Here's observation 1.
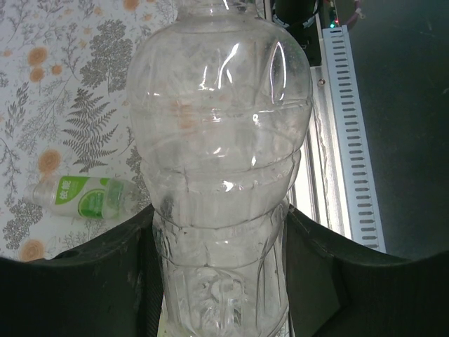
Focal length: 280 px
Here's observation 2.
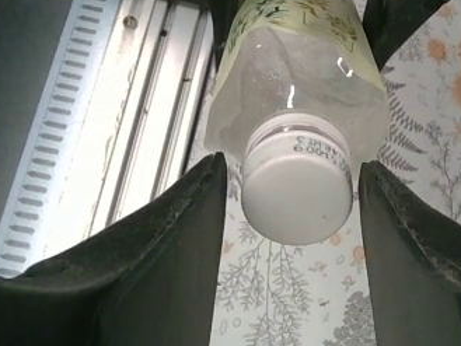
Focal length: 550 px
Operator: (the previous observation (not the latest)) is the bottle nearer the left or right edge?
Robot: left
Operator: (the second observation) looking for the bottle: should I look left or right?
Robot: right
